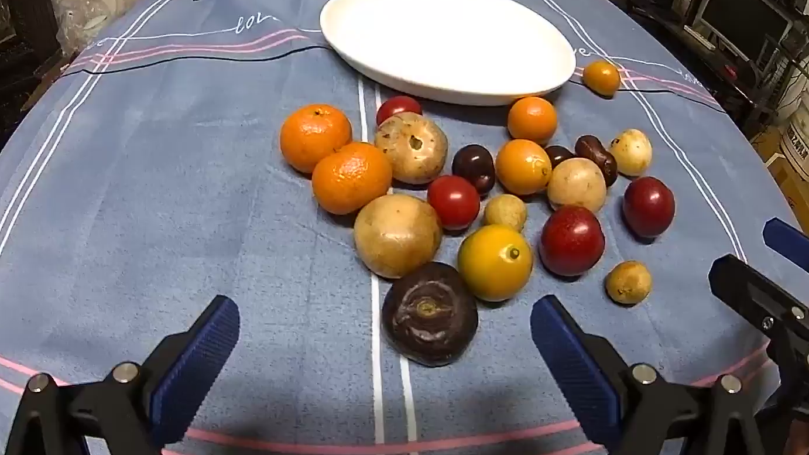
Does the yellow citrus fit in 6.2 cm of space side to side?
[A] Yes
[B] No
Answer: A
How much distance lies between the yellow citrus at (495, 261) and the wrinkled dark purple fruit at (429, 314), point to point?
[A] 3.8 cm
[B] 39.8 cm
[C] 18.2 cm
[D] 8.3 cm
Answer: A
